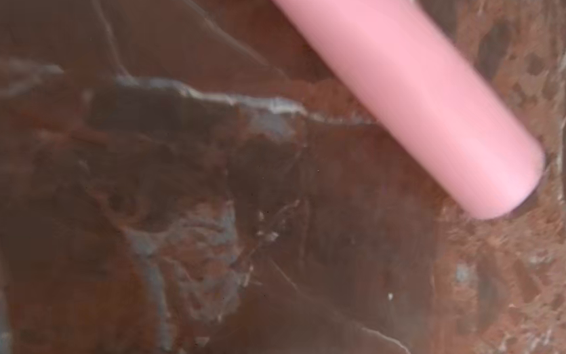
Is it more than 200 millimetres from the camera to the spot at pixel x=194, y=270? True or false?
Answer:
false
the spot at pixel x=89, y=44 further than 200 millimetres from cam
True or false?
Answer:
false
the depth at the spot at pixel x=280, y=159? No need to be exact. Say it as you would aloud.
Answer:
one hundred fifteen millimetres
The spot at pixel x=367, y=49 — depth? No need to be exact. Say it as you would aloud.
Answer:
one hundred four millimetres
